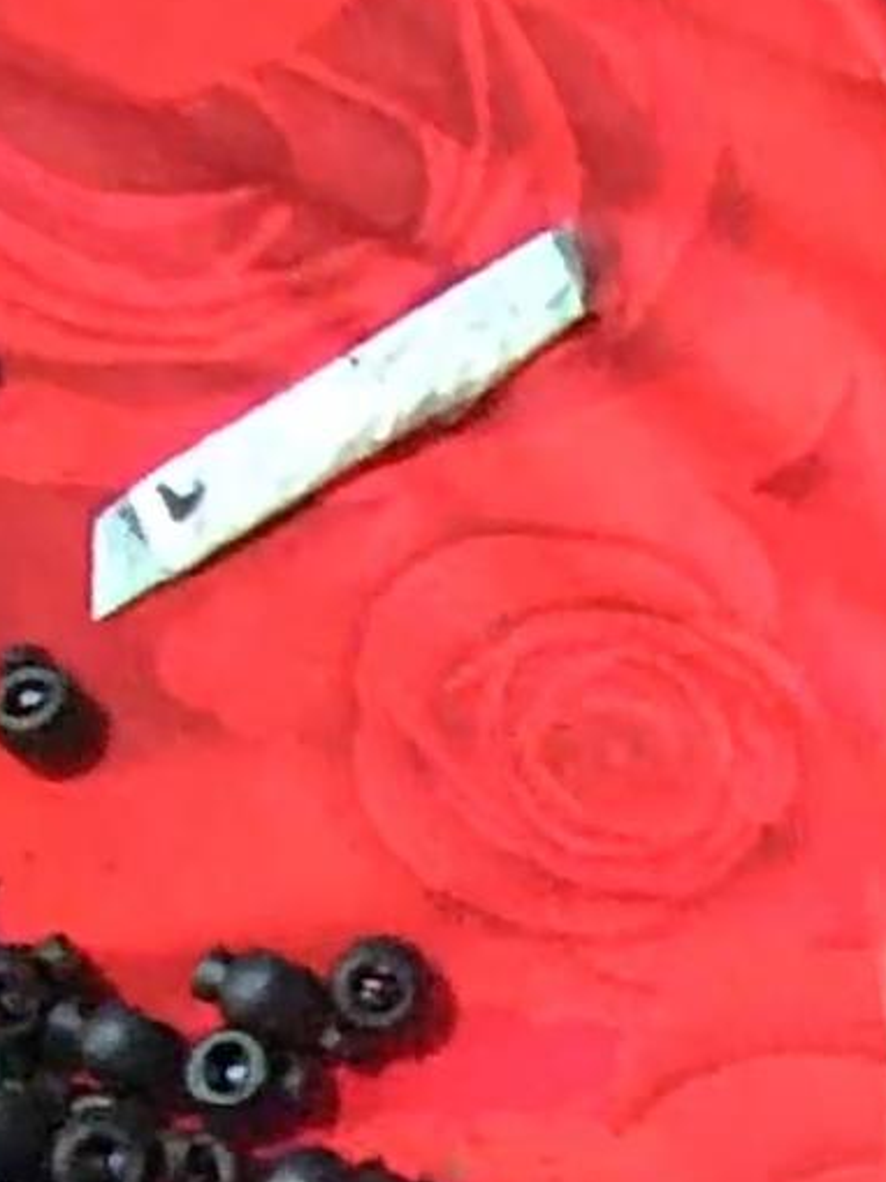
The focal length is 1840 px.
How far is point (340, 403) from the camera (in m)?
0.317
